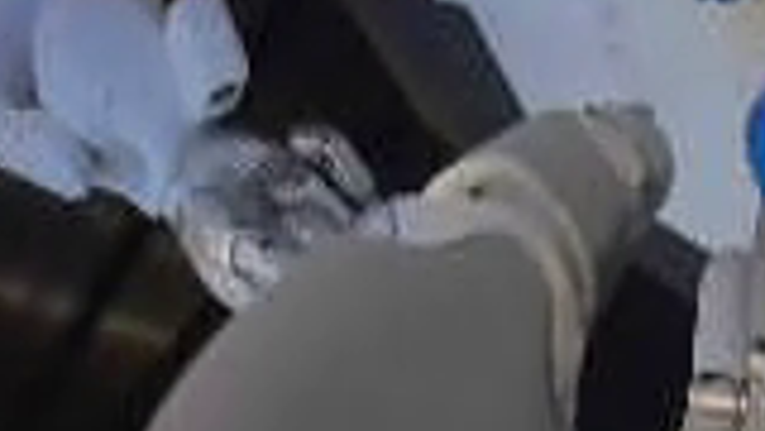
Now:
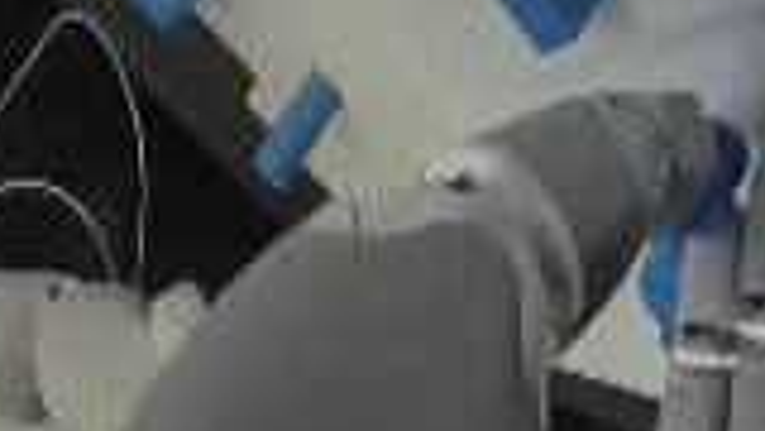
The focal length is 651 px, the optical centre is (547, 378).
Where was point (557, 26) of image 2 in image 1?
out of view
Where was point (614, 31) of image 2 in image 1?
out of view
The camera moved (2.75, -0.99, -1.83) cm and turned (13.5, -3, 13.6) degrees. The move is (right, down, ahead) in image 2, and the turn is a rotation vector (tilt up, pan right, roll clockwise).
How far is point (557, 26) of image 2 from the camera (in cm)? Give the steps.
Same point in image 1: out of view, so can't triangulate
Depth ≈ 11.1 cm
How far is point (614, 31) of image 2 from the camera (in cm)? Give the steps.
Same point in image 1: out of view, so can't triangulate
Depth ≈ 12.7 cm
